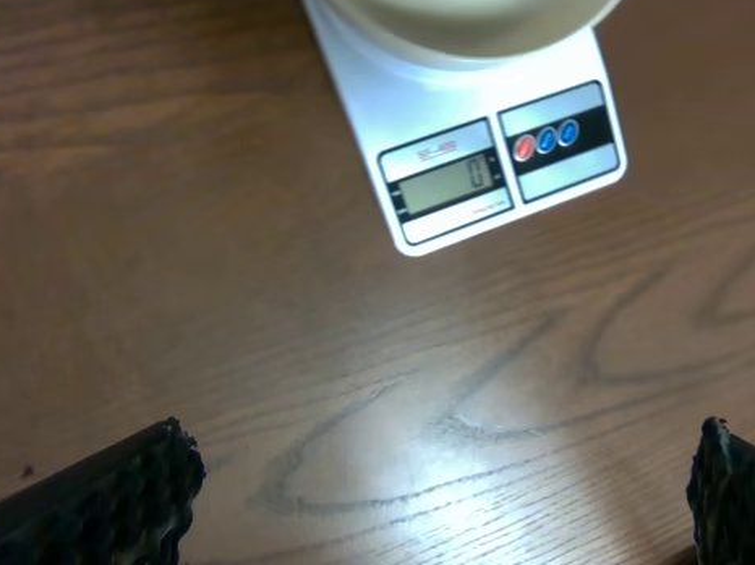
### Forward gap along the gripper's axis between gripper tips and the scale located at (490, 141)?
9.2 inches.

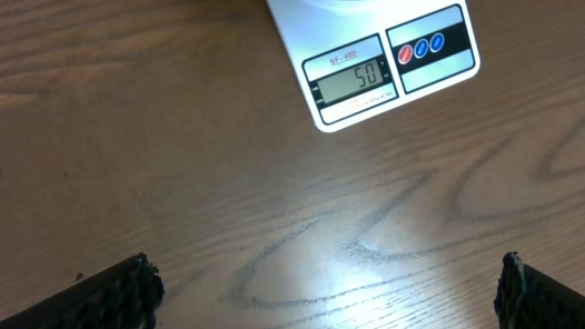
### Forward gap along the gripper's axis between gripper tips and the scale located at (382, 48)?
9.0 inches.

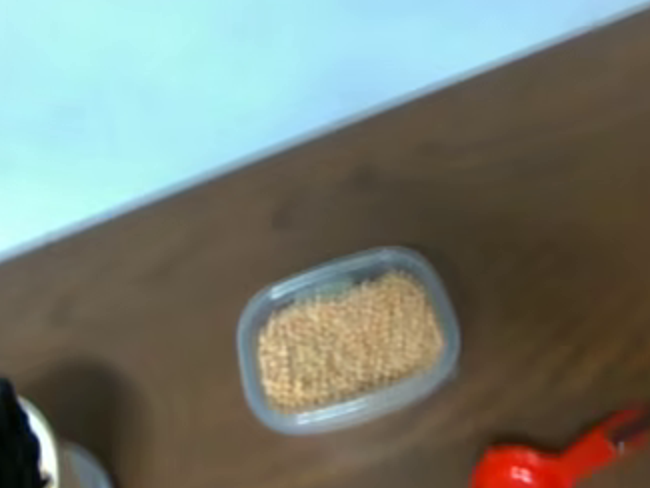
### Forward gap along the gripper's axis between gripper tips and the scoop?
10.0 inches.

